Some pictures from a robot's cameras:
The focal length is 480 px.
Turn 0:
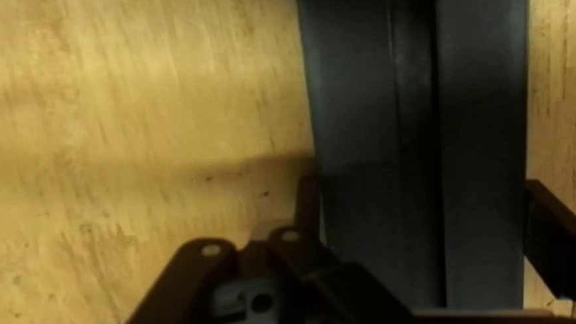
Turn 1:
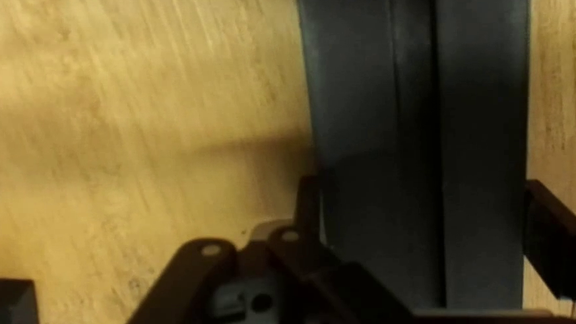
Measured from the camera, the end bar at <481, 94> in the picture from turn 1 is 136 millimeters away.
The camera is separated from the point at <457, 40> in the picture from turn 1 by 130 millimeters.
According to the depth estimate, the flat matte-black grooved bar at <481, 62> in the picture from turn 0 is 133 millimeters from the camera.
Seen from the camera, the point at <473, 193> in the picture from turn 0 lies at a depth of 148 millimeters.
